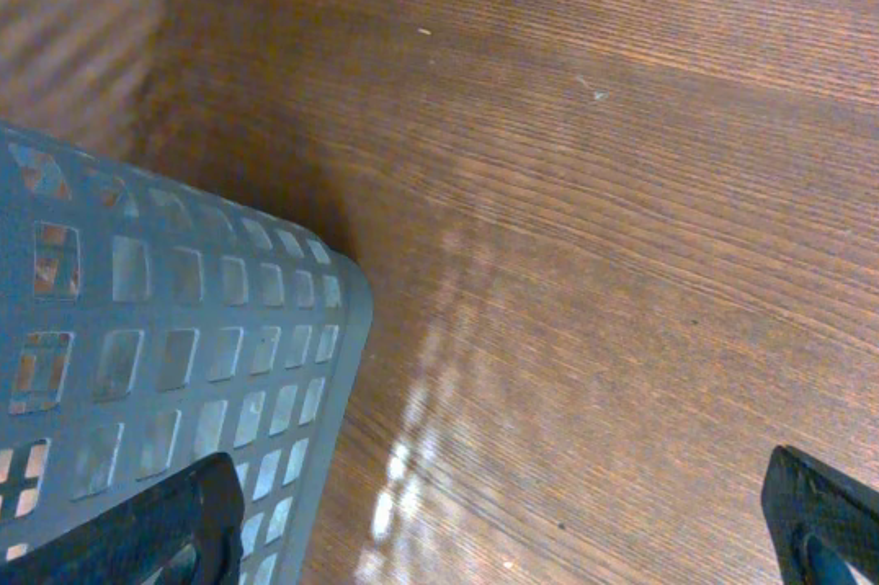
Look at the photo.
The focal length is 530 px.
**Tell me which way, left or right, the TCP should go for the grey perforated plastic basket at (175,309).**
left

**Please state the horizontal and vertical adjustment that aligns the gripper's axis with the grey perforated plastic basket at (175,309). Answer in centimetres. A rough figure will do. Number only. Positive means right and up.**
(-12, -2)

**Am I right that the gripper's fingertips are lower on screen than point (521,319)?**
yes

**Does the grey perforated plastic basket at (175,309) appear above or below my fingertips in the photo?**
above

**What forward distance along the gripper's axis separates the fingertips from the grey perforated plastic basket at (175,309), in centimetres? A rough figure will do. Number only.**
10

